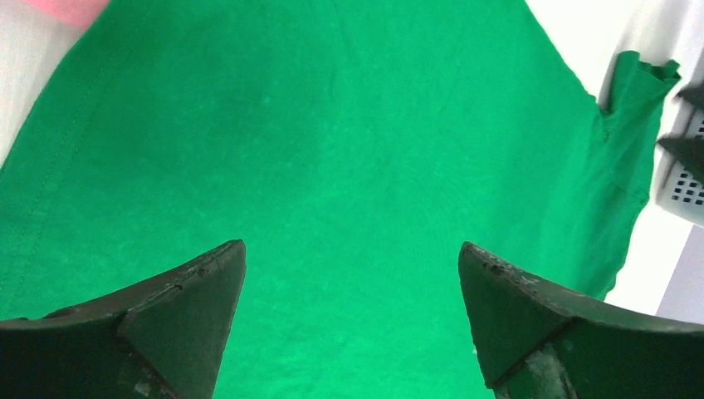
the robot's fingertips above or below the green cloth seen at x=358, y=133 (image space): Below.
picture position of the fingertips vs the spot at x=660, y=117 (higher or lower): Lower.
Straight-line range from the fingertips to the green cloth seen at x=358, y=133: 110 millimetres.
